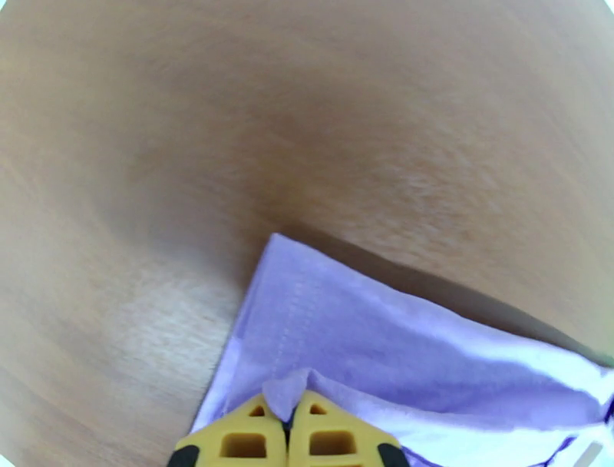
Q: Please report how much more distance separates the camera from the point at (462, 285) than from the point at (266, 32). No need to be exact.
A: Approx. 3 cm.
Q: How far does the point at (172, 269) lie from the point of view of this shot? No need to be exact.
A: Approx. 12 cm.
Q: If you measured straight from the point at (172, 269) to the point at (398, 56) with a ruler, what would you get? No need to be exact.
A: Approx. 13 cm.
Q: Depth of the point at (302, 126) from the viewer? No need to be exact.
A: Approx. 11 cm.
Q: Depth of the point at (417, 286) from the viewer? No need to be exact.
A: Approx. 13 cm.
